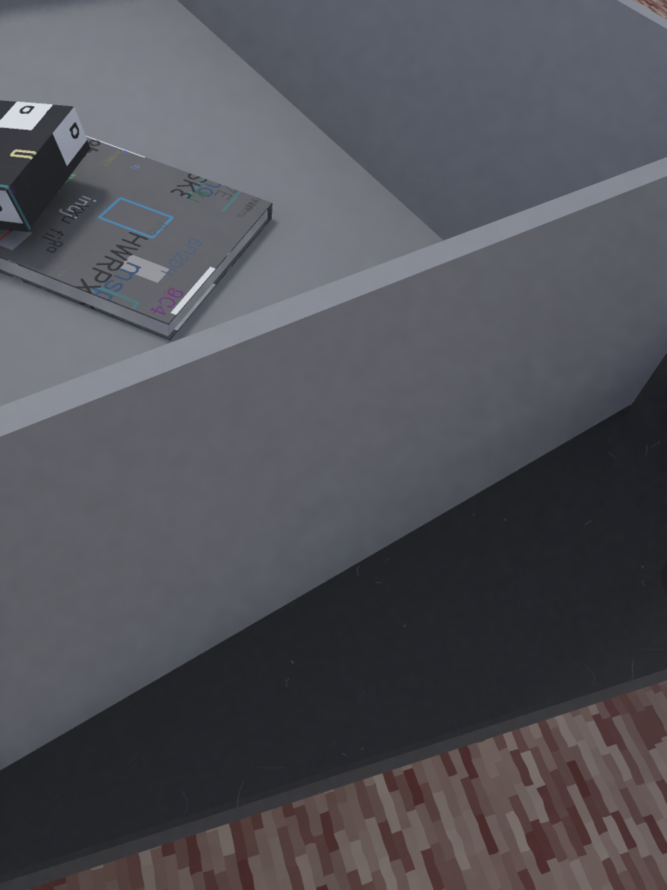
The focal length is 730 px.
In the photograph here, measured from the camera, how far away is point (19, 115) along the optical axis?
0.41 metres

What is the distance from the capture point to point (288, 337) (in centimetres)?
17.8

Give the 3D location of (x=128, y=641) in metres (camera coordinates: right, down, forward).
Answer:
(-0.070, 0.067, 0.249)

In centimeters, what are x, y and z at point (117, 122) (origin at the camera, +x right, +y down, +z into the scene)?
(-15.2, -22.7, 51.5)

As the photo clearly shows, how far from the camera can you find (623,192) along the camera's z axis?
225 mm

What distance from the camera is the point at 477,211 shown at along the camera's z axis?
43.9 centimetres

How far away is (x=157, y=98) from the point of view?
53.9 cm

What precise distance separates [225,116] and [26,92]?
14.2cm

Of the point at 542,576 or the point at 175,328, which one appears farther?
the point at 175,328

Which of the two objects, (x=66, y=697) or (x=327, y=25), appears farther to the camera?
(x=327, y=25)

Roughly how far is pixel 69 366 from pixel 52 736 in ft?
0.61

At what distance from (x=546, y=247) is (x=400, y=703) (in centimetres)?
18.3

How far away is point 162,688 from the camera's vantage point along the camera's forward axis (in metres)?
0.29

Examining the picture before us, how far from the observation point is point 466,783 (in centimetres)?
111.1

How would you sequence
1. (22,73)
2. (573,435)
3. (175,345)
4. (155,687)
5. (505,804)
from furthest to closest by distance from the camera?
(505,804) > (22,73) > (573,435) > (155,687) > (175,345)

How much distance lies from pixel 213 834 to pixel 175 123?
932 millimetres

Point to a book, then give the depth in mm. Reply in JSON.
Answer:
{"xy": [135, 239], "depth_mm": 422}

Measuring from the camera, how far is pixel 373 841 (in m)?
1.05
